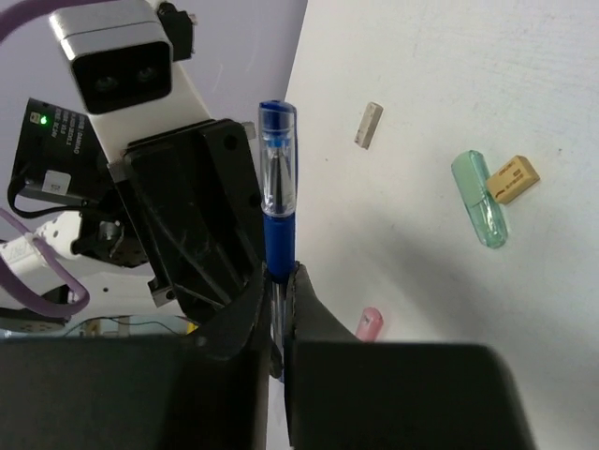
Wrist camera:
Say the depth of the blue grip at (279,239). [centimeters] About 11.8cm
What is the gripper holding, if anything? a blue and clear pen
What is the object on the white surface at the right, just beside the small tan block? a translucent green capsule-shaped object
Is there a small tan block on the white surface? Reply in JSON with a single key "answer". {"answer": "yes"}
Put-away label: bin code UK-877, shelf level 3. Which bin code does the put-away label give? The bin code on the label is UK-877.
